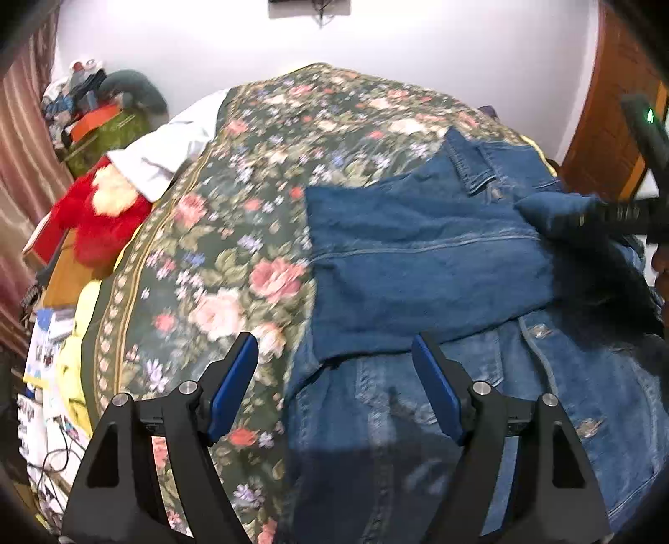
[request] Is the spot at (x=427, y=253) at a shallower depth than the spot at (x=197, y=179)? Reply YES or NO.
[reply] YES
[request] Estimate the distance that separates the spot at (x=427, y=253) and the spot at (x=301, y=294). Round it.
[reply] 5 in
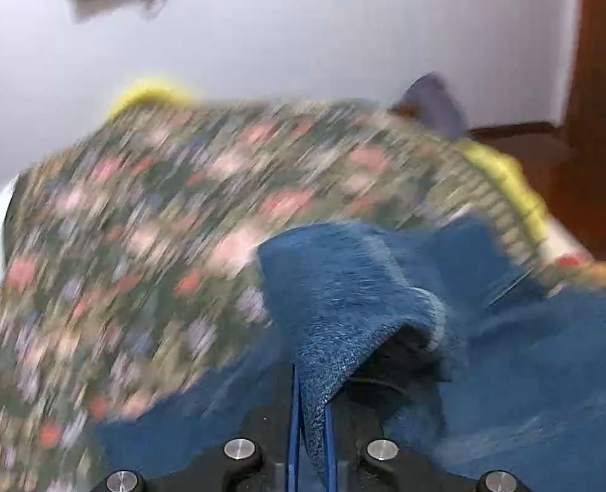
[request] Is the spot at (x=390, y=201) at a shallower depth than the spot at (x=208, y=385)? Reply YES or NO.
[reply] NO
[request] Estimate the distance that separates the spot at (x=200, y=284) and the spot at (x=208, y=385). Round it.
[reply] 4 in
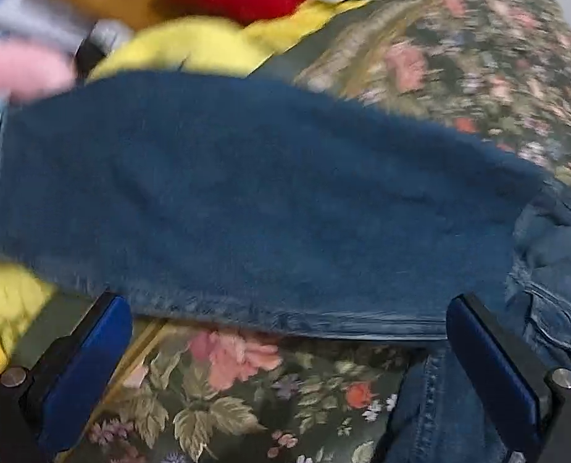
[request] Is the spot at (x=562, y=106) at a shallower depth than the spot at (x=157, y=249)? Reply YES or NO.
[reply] NO
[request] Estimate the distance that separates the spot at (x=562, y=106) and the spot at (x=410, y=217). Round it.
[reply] 20 in
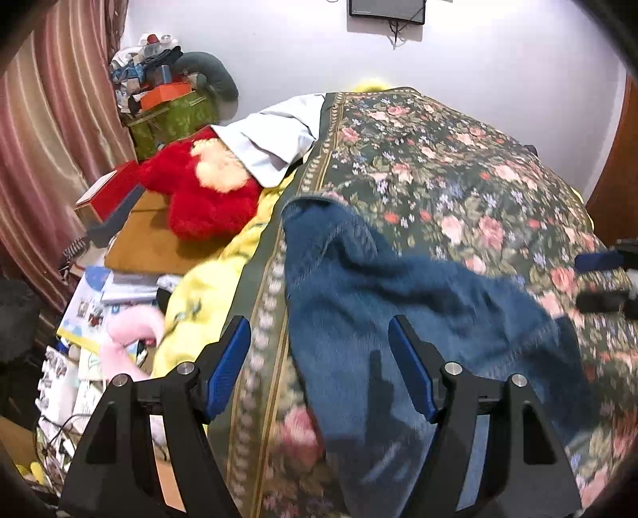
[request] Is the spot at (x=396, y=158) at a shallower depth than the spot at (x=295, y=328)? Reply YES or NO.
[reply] NO
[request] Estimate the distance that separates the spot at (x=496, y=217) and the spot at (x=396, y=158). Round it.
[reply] 10 in
